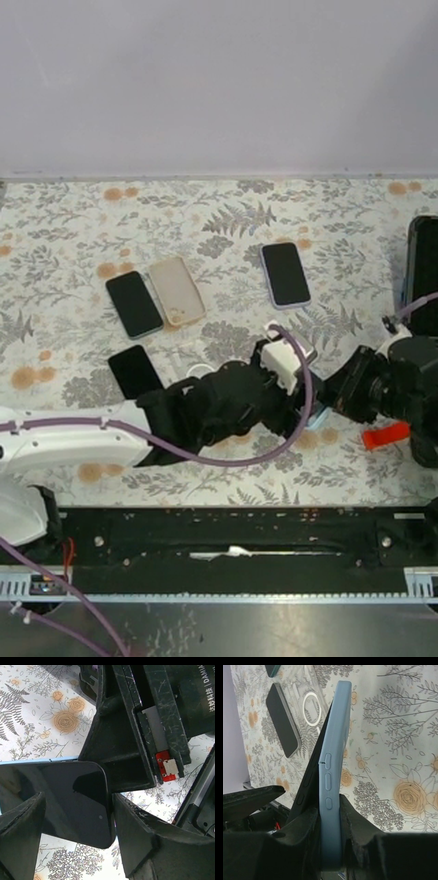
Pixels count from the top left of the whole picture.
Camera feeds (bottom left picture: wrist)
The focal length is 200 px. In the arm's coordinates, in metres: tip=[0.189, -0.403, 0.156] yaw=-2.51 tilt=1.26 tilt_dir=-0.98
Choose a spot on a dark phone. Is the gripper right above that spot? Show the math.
Dark phone: pixel (54, 784)
Where the gripper would land: (75, 800)
Error right in the picture: about -0.017 m
Error up in the picture: about 0.015 m
Picture right, in the arm's axes = (cos(yaw), sin(yaw)) = (cos(-2.51), sin(-2.51)) = (-0.807, -0.590)
Picture up, in the arm's axes = (-sin(yaw), cos(yaw)) = (0.590, -0.807)
Move = error right * picture right + error up * picture up = -0.017 * (-0.807, -0.590) + 0.015 * (0.590, -0.807) = (0.023, -0.002) m
Goal = tip + move = (0.189, -0.403) + (0.023, -0.002) = (0.212, -0.405) m
Distance to move = sqrt(0.023^2 + (-0.002)^2) = 0.023 m
Lined up (within 0.02 m)? 0.023 >= 0.02, so no
